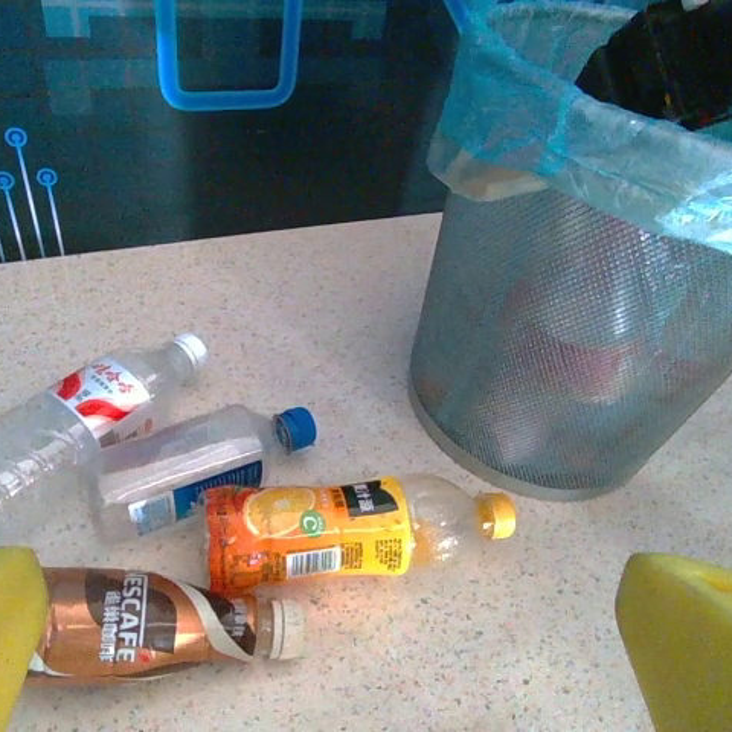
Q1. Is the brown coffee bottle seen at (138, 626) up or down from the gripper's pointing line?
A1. In gripper coordinates, the vertical direction toward the brown coffee bottle seen at (138, 626) is down.

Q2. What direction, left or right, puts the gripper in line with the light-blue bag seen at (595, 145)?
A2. Right, judging by the image.

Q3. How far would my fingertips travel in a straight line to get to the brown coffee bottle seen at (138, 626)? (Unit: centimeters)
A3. The brown coffee bottle seen at (138, 626) is 24.9 cm away.

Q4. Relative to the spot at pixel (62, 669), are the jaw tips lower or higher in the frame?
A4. In the frame, the jaw tips appear higher than the spot at pixel (62, 669).

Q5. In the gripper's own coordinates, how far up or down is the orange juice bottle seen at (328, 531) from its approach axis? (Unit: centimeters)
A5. In the end effector's frame, the vertical correction needed to align with the orange juice bottle seen at (328, 531) is 17.5 cm down.

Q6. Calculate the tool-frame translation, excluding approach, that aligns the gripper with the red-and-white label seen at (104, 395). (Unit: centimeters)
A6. The alignment correction needed for the red-and-white label seen at (104, 395) in the end effector's frame is 15.1 cm left and 12.7 cm down.

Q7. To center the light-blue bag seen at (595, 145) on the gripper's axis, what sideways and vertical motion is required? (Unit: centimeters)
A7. To line the gripper up with the light-blue bag seen at (595, 145) in its own frame, it should move 12.0 cm right and 4.0 cm up.

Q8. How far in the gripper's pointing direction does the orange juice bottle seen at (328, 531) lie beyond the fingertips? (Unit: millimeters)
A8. 202 mm from the fingertips.

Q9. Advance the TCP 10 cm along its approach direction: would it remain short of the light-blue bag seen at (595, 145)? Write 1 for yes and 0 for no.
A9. 1

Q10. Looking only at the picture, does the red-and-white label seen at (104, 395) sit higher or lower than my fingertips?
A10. The red-and-white label seen at (104, 395) is higher in the picture.

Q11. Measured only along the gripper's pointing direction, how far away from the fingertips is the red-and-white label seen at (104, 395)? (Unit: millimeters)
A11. Estimated 276 mm.

